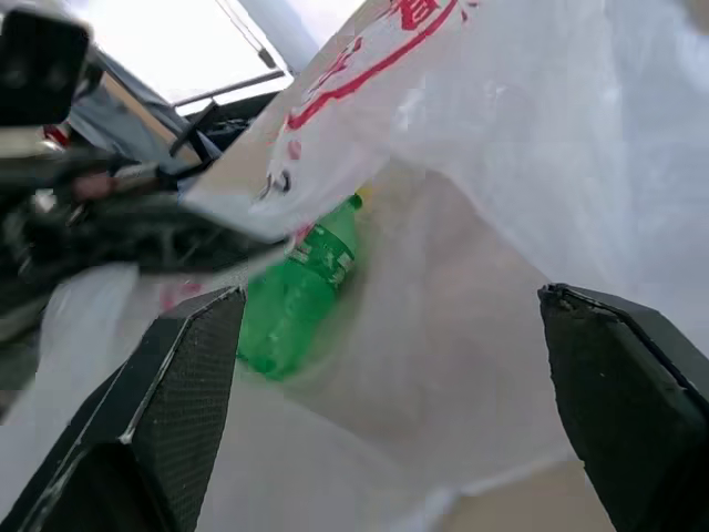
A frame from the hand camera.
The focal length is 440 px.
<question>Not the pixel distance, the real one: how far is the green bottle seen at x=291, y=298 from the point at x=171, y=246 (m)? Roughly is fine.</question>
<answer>0.13</answer>
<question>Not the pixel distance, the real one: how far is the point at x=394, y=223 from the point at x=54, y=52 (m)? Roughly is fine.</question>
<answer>0.21</answer>
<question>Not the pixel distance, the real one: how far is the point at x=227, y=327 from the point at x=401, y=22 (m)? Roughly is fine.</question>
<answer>0.17</answer>
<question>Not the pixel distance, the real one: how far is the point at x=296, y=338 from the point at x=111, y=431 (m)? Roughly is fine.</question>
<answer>0.22</answer>
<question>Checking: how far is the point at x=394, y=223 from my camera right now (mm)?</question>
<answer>301</answer>
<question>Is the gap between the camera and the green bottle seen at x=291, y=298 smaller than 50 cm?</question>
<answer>yes</answer>
